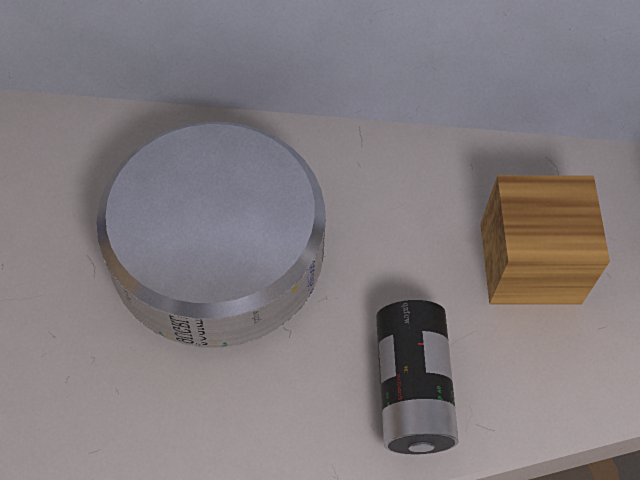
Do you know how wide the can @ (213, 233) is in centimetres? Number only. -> 8.3
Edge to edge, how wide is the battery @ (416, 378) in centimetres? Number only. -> 2.5
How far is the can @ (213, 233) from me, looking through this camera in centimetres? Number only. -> 33.1
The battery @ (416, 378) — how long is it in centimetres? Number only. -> 5.4
